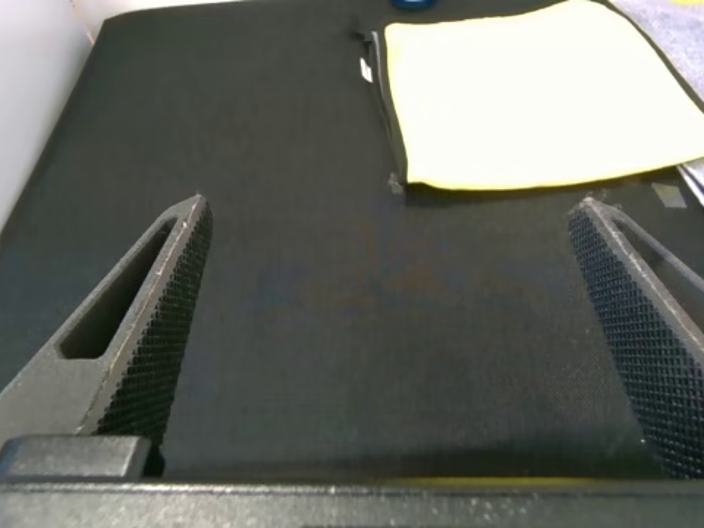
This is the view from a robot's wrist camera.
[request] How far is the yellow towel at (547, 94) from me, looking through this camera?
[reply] That's 0.483m.
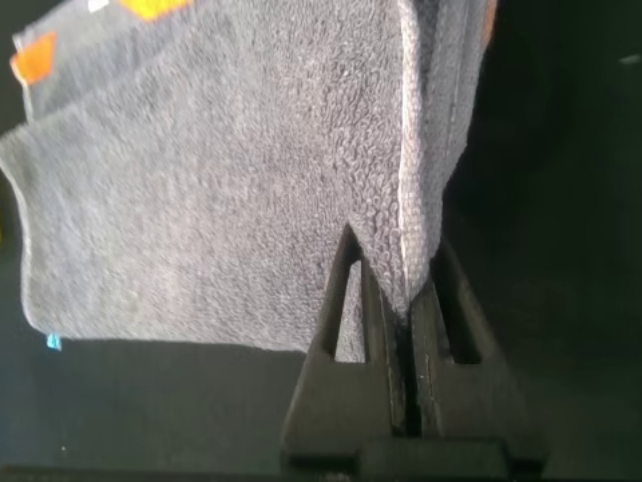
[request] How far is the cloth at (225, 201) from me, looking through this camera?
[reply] That's 0.211m.
